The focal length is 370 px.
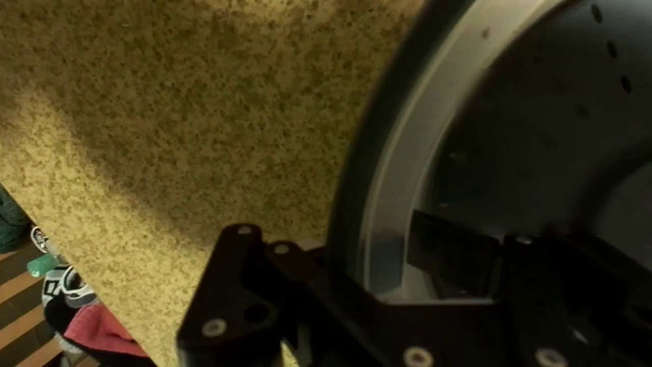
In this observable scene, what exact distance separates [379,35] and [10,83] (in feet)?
0.91

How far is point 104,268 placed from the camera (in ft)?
1.06

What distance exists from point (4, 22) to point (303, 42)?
0.725ft

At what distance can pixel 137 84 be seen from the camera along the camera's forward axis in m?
0.24

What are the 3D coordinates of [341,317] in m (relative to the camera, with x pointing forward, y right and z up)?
(0.088, 0.003, -0.032)

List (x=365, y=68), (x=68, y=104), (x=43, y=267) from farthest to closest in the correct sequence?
(x=43, y=267), (x=68, y=104), (x=365, y=68)

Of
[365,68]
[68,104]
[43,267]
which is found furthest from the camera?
[43,267]

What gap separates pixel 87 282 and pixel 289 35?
0.974 feet

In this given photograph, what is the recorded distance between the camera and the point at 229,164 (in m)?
0.23

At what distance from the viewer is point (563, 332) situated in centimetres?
7.5

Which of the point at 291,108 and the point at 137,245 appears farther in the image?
the point at 137,245

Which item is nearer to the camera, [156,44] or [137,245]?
[156,44]

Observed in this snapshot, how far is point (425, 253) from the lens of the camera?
13.4 centimetres

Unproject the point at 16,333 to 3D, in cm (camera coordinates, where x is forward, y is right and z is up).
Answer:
(64.4, -53.8, -25.6)

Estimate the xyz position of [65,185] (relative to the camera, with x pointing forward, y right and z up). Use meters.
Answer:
(0.299, -0.210, -0.001)

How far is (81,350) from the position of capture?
2.105ft

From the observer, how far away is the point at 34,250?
0.69m

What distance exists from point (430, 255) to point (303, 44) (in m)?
0.12

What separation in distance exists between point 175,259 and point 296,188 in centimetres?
12.8

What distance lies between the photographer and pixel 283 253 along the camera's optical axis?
11.5 cm

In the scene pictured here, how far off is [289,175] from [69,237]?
0.23 m

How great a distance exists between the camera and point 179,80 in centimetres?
22.5

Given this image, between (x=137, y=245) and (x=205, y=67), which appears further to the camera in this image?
(x=137, y=245)
